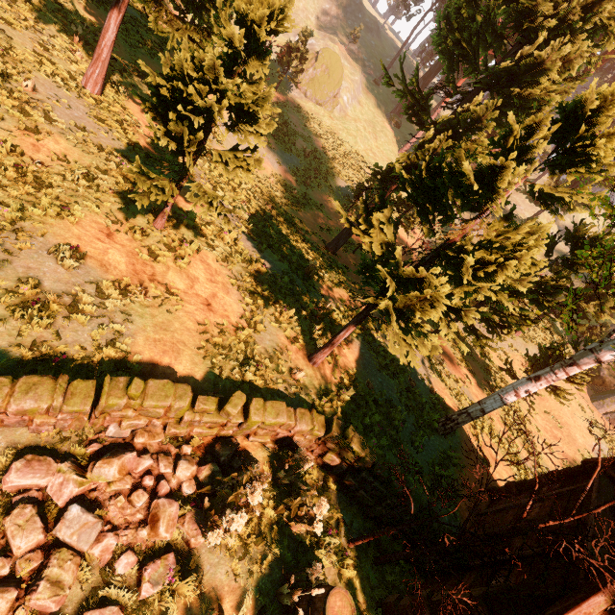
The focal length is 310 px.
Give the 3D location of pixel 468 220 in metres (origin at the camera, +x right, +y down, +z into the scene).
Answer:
(3.73, -2.02, 7.13)

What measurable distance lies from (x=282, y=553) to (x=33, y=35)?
1815cm

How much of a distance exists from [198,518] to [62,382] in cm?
295

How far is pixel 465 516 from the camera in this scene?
9.84 m

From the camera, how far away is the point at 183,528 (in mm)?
4758

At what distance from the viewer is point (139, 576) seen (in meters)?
4.23

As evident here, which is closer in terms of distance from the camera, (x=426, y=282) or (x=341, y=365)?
(x=426, y=282)

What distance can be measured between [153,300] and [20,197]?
3.63m

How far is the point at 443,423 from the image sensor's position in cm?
1188

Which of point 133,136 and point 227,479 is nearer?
point 227,479

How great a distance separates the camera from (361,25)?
44812 mm

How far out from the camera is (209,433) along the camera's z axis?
5.93 m

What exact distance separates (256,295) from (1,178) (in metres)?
6.58

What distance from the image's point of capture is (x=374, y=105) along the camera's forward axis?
46219 millimetres

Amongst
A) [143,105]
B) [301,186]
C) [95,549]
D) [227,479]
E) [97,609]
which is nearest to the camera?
[97,609]

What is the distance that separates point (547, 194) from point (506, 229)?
0.98 m

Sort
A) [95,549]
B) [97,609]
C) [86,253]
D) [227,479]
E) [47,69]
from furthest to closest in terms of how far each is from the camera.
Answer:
[47,69] → [86,253] → [227,479] → [95,549] → [97,609]

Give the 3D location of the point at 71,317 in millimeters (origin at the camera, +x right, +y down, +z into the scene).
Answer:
(-4477, 191, 5836)

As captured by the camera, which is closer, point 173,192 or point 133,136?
point 173,192

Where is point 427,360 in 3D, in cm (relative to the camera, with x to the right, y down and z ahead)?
(607, 270, 1559)

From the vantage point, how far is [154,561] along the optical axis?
4.33 m

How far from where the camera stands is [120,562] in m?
4.17

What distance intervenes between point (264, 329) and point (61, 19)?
16021 mm
